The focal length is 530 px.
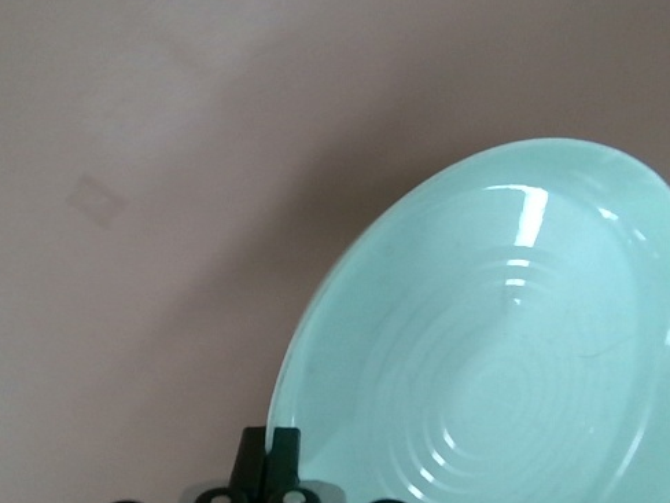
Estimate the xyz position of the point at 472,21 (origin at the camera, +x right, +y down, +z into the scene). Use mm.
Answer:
(72, -121, 285)

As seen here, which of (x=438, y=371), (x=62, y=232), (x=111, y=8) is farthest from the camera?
(x=62, y=232)

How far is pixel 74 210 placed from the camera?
29.1 cm

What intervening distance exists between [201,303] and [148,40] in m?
0.15

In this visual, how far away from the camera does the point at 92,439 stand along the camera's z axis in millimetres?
342

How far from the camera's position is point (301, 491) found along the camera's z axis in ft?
0.39

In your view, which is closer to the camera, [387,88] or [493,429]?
[493,429]

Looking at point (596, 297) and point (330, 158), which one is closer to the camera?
point (596, 297)

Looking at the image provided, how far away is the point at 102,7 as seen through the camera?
0.26 meters

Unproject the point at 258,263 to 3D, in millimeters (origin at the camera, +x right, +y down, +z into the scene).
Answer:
(-46, 7, 315)

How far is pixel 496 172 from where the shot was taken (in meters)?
0.17

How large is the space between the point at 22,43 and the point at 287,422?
0.773ft

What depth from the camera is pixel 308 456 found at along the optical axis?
168 millimetres

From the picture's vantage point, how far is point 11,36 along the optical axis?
0.848ft

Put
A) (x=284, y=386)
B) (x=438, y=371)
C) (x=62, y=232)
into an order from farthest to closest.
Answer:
1. (x=62, y=232)
2. (x=438, y=371)
3. (x=284, y=386)

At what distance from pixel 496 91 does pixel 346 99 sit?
0.272 ft

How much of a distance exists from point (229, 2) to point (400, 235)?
0.571 ft

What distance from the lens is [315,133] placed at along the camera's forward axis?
0.964ft

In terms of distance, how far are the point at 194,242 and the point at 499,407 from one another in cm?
18.9

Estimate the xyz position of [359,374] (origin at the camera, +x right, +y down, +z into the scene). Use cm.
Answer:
(0.8, 4.0, 17.3)

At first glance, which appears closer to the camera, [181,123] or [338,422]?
[338,422]

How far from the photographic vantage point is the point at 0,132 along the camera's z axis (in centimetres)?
27.3

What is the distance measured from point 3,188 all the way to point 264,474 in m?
0.24
